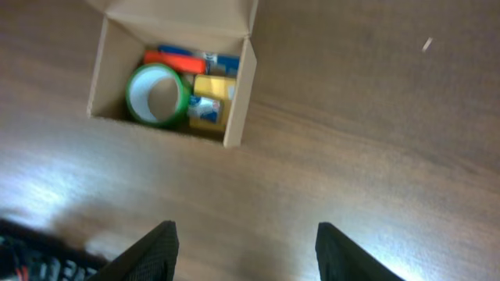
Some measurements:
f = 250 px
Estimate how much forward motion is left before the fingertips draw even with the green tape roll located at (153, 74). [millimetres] approx. 323 millimeters
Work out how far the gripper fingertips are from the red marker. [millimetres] approx. 330 millimeters
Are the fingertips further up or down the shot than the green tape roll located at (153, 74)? down
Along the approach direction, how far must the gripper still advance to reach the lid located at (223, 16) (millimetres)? approx. 264 millimeters
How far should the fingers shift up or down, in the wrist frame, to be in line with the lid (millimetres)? 80 millimeters up
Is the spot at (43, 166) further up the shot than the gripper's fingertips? yes
